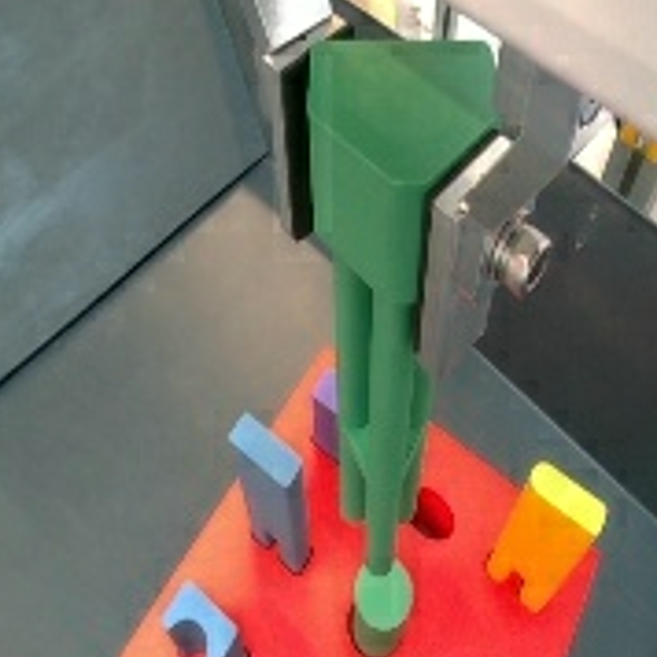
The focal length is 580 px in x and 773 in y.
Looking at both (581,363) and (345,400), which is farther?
(581,363)

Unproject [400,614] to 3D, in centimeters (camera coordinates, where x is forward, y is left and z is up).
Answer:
(31.2, -4.0, -12.0)

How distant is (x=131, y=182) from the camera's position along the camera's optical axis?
55.4 centimetres

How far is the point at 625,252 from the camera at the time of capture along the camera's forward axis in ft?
1.213

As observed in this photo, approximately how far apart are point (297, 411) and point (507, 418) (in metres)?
0.183

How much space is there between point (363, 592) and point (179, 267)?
1.078 ft

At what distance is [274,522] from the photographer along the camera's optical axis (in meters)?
0.336

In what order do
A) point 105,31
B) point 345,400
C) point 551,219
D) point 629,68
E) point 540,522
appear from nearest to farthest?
point 629,68 → point 345,400 → point 540,522 → point 551,219 → point 105,31

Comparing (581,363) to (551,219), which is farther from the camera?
(581,363)

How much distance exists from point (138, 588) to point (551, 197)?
36.3 centimetres

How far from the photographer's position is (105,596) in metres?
0.418

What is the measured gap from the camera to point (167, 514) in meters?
0.446

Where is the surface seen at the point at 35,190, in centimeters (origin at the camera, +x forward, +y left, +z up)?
(51.4, 25.4, 8.9)

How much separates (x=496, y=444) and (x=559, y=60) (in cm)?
42.1

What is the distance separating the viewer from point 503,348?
48.7 cm

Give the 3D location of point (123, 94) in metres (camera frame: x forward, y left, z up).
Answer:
(0.553, 0.190, 0.163)

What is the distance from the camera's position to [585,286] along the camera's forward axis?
0.404 meters

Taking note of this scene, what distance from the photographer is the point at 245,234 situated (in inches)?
22.71

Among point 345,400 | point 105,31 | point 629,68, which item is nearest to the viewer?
point 629,68

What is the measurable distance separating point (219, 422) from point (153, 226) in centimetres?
17.2

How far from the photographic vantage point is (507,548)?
34.0 centimetres

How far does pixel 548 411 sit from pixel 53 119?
18.51 inches

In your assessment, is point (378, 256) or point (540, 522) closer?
point (378, 256)
